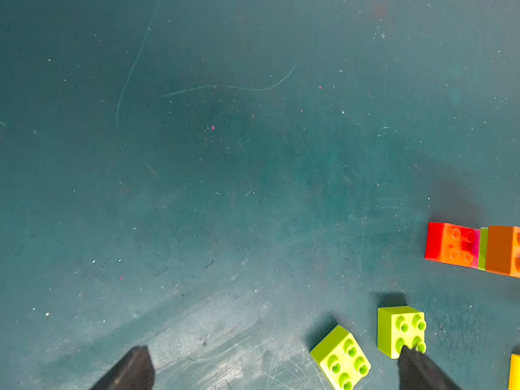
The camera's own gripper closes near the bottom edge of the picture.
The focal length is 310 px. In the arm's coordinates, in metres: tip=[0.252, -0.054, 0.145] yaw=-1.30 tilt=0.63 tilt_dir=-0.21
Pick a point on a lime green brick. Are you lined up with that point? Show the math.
Lime green brick: at (340, 358)
Where the gripper would land, going straight down: (218, 283)
Offset right in the image: about 0.089 m
Offset up in the image: about -0.055 m
Image right, in the arm's axes = (cos(yaw), sin(yaw)) = (cos(-1.30), sin(-1.30)) = (0.267, -0.964)
Image up, in the arm's axes = (-sin(yaw), cos(yaw)) = (0.964, 0.267)
Move = offset right * image right + offset up * image up = 0.089 * (0.267, -0.964) + (-0.055) * (0.964, 0.267) = (-0.029, -0.100) m
Goal = tip + move = (0.252, -0.054) + (-0.029, -0.100) = (0.223, -0.154) m
Distance to move = sqrt((-0.029)^2 + (-0.100)^2) = 0.104 m
Lined up (within 0.02 m)? 0.104 >= 0.02, so no
